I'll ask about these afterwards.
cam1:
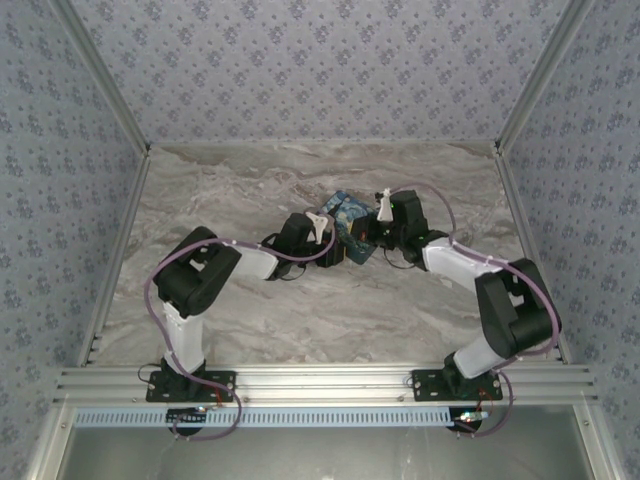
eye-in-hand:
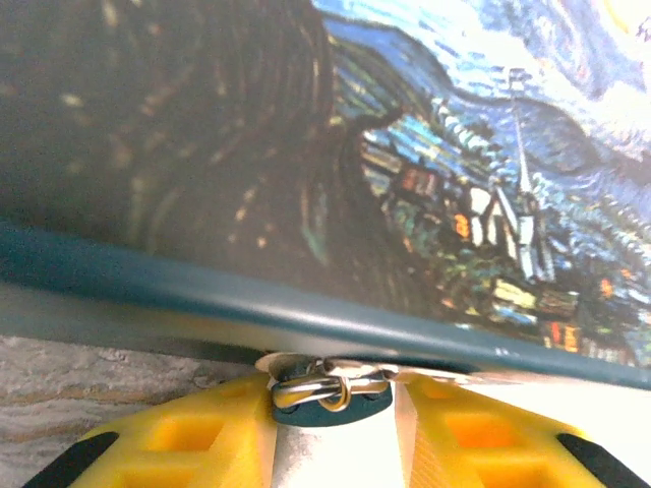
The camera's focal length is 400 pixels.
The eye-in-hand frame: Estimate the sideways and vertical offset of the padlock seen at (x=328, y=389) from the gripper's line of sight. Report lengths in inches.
0.0 in to the left, then 0.6 in up.

